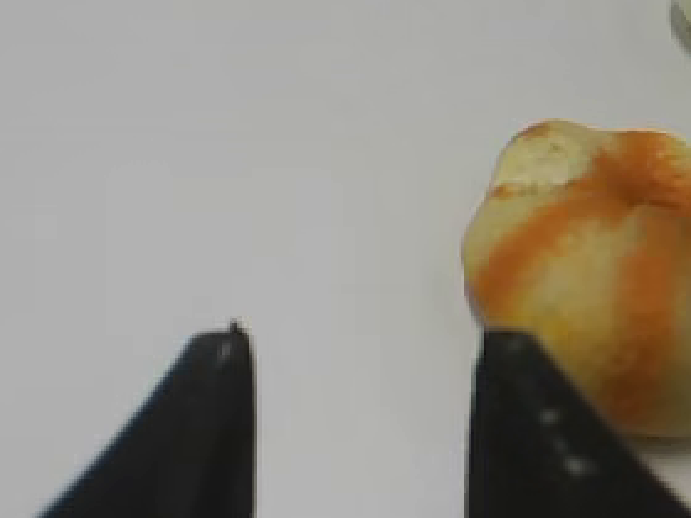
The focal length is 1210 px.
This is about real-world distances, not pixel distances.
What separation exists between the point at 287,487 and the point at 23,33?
193 mm

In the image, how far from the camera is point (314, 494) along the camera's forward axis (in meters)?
0.334

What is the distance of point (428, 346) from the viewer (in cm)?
35.1

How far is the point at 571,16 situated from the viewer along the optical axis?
0.412 m

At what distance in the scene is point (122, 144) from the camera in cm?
39.6

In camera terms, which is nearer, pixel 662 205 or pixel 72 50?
pixel 662 205

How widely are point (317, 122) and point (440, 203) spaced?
0.051m

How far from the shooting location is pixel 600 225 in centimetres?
30.8

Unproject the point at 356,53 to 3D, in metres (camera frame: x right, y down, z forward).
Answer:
(0.004, -0.070, 0.410)

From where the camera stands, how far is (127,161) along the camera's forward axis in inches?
15.44

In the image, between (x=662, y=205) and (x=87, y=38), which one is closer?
(x=662, y=205)

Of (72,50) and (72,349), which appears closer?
(72,349)

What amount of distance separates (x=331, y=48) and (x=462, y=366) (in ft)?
0.408

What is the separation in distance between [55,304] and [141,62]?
95mm

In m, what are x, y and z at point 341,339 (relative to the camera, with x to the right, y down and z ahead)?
(-0.001, 0.023, 0.355)

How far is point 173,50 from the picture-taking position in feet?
1.364

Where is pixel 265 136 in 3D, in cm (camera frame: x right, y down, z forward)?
(-2.6, -4.0, 39.3)

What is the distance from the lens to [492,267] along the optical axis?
0.324m

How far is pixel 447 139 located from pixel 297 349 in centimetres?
8.6

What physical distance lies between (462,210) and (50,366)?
0.130 m

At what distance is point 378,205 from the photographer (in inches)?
14.84
